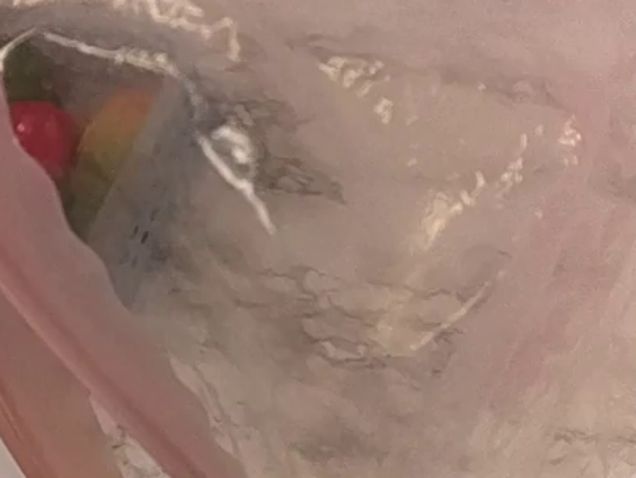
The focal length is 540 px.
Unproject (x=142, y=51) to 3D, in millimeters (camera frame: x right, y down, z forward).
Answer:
(-113, -125, 330)

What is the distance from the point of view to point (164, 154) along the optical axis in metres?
0.315

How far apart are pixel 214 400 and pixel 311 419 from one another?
0.055 metres

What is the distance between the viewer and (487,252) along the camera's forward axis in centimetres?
29.7

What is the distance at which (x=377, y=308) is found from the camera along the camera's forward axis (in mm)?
294

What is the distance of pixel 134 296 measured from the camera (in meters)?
0.302

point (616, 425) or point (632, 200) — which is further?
point (632, 200)

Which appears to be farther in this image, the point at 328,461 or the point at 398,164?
the point at 398,164

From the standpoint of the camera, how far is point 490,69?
321 mm

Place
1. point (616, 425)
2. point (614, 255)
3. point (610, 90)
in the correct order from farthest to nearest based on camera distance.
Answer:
1. point (610, 90)
2. point (614, 255)
3. point (616, 425)

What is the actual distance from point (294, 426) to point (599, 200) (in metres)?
0.221

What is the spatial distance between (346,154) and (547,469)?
0.213 m

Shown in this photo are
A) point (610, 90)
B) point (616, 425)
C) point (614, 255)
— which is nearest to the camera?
point (616, 425)

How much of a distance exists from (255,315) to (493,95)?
196 millimetres

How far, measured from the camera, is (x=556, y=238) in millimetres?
296

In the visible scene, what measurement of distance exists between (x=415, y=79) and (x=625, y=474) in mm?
267

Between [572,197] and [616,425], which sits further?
[572,197]

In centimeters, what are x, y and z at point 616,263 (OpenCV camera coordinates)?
(17.7, 1.2, 28.8)

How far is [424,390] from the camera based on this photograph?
0.282 m

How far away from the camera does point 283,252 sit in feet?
0.996

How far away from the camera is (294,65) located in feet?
1.080

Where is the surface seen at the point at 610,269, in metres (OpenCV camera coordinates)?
(0.172, 0.016, 0.288)

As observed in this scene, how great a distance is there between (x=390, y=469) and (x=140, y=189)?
21.5 cm
